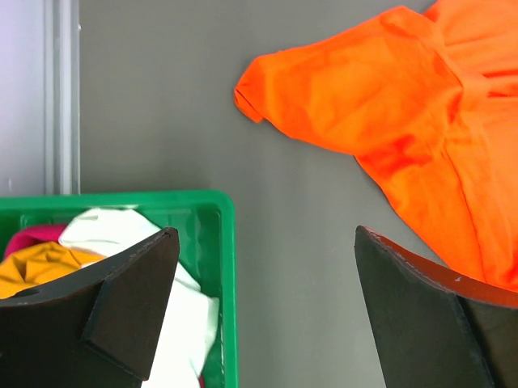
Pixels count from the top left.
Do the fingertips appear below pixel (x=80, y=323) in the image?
No

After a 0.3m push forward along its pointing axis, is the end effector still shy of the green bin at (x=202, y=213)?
No

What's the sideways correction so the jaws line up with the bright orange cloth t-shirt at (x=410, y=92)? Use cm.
Right by 14.1cm

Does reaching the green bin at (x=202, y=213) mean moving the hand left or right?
Left

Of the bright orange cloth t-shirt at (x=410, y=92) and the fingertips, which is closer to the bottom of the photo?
The fingertips

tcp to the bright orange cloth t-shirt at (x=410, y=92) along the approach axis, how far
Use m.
0.192m

